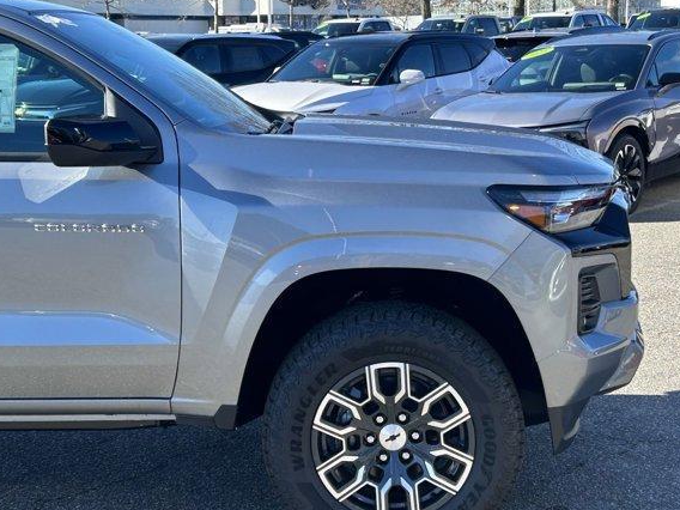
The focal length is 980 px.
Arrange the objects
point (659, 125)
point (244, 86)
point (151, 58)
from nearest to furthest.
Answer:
point (151, 58) < point (659, 125) < point (244, 86)

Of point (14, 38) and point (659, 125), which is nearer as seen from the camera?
point (14, 38)

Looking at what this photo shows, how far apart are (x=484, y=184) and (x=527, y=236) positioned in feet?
0.72

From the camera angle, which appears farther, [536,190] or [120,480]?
[120,480]

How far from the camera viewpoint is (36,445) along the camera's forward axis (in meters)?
4.40

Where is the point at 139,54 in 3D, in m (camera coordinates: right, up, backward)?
(-0.76, 0.76, -3.74)

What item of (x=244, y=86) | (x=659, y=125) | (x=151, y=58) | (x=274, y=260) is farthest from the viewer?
(x=244, y=86)

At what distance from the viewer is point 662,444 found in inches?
166

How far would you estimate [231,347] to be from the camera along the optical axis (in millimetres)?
3203

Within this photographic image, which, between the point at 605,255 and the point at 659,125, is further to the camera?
the point at 659,125

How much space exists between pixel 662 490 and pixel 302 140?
6.51 feet

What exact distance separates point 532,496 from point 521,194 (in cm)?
131

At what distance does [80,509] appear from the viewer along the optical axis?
149 inches

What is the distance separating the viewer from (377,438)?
333 cm

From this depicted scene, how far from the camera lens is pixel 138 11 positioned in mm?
56140

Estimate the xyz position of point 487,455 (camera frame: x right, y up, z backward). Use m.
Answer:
(0.50, -0.67, -3.28)

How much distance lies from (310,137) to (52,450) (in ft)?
6.52

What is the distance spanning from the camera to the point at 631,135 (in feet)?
29.6

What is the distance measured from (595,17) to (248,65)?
55.5 ft

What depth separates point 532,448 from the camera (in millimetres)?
4264

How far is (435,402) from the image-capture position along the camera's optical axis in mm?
3269

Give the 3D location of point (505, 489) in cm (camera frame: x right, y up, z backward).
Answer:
(56, -79, -329)

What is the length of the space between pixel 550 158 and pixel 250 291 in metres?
1.14
